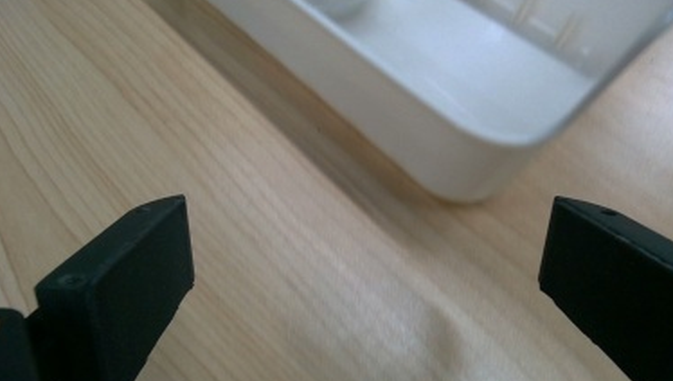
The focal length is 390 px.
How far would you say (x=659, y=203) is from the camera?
164 millimetres

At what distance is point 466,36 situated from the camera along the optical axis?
0.689ft

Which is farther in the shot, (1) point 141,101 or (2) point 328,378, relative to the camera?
(1) point 141,101

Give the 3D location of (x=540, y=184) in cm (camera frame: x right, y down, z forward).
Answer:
(8.6, -0.3, 16.6)

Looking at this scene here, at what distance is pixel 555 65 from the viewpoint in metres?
0.20

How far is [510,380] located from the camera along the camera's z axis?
0.410 ft

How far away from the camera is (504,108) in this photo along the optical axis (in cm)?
18.5

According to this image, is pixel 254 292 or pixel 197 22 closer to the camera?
pixel 254 292

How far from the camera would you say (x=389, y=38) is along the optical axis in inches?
8.09

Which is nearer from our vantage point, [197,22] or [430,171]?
[430,171]

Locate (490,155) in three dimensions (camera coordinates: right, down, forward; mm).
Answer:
(46, -11, 118)

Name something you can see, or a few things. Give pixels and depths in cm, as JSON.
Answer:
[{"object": "white tub", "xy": [452, 144], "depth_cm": 12.1}]

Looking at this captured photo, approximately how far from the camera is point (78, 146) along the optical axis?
0.16m

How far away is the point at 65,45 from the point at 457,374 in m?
0.23

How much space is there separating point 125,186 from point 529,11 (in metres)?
0.21

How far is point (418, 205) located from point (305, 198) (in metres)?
0.04

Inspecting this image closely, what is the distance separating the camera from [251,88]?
0.605 feet

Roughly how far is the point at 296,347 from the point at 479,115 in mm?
129
